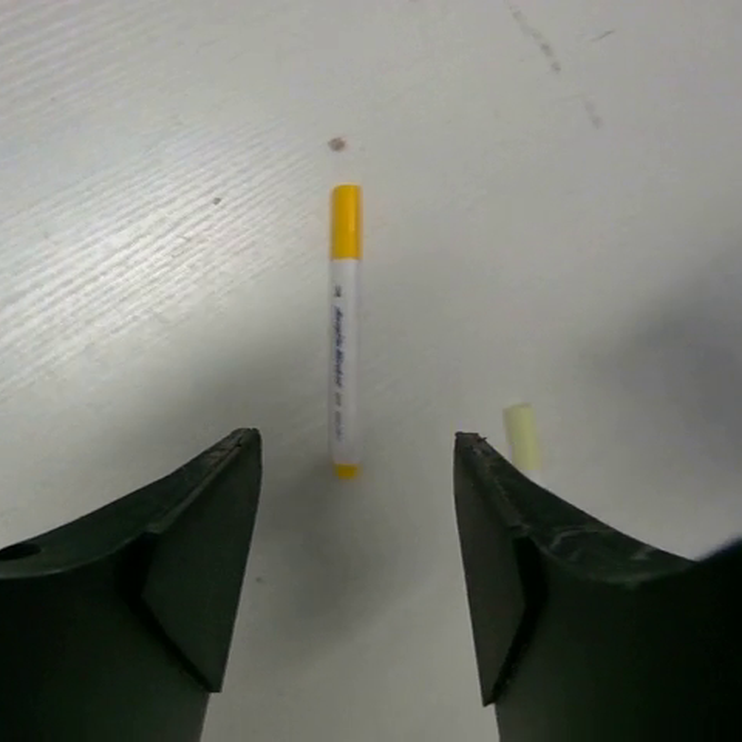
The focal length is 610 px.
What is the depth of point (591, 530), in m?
0.086
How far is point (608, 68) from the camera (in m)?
0.289
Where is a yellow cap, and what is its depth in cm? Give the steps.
Position in the image: (347, 223)
Endpoints: (347, 184), (347, 258)
Size in the image = 258 - 184 = 74 px
True size ~ 3.1 cm
Distance from the camera = focal length * true size / size in the image = 610 * 3.1 / 74 = 25.6 cm
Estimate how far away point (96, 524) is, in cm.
8.7
